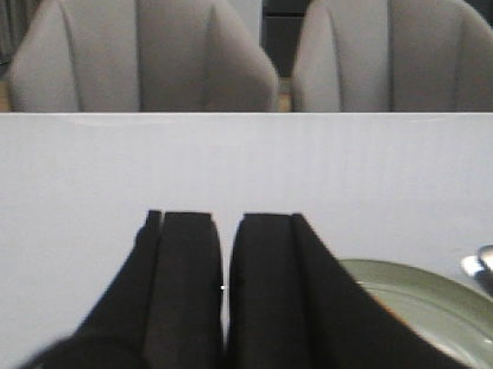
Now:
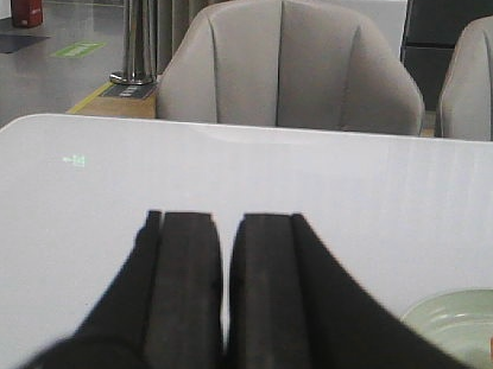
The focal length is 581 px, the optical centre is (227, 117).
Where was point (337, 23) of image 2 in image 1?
[193, 2]
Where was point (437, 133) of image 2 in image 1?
[293, 105]
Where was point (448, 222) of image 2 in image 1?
[297, 200]
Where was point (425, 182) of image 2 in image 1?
[278, 160]
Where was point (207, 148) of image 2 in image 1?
[64, 144]
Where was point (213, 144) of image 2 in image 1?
[71, 138]
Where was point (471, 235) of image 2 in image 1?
[317, 211]
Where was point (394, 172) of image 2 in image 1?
[250, 153]
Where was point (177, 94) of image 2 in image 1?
[32, 82]
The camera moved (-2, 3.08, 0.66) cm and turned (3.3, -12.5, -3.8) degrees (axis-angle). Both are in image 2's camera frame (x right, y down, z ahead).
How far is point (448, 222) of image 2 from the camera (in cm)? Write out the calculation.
Match in image 1: (297, 200)
Lens distortion: small
With the camera's turn undone = (297, 200) rotated by (-3.3, 12.5, 3.8) degrees = (425, 249)
Disparity in y = 249 - 222 = 27 px
Pixels from centre = 249 - 117 = 132 px
Depth = (focal length * move down - pixels from centre * move ahead) / disparity = (581 * 3.08 - 132 * 0.66) / 27 = (1789.48 - 87.12) / 27 = 1702.36 / 27 = 63.1 cm
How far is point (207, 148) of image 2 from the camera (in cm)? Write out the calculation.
Match in image 1: (64, 144)
Lens distortion: small
With the camera's turn undone = (64, 144) rotated by (-3.3, 12.5, 3.8) degrees = (192, 170)
Disparity in y = 170 - 148 = 22 px
Pixels from centre = 170 - 117 = 53 px
Depth = (focal length * move down - pixels from centre * move ahead) / disparity = (581 * 3.08 - 53 * 0.66) / 22 = (1789.48 - 34.98) / 22 = 1754.5 / 22 = 79.8 cm
